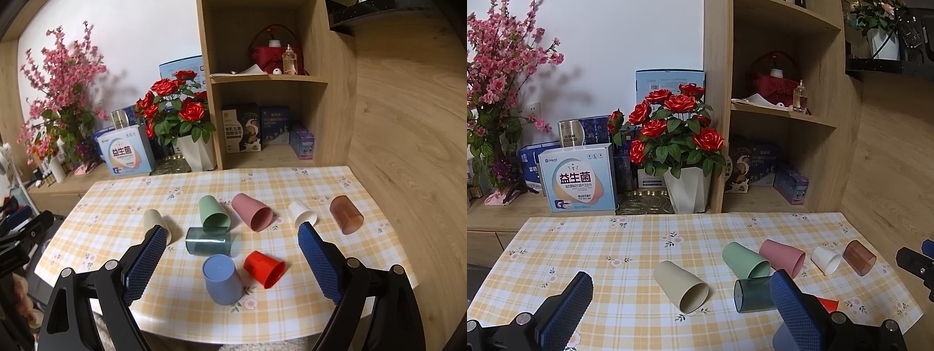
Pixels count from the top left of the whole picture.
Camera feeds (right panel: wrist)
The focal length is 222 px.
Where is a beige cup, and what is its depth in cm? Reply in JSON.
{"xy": [681, 285], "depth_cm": 37.9}
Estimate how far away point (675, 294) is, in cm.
37.6
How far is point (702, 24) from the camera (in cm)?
70.6
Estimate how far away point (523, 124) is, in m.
0.827
